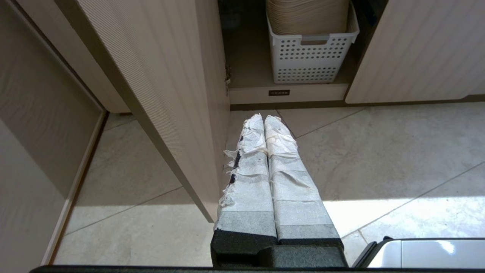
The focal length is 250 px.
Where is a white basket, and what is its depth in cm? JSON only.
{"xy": [307, 63], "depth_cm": 80.6}
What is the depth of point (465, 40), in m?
0.645
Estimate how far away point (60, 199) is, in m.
0.715
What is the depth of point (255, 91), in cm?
84.0
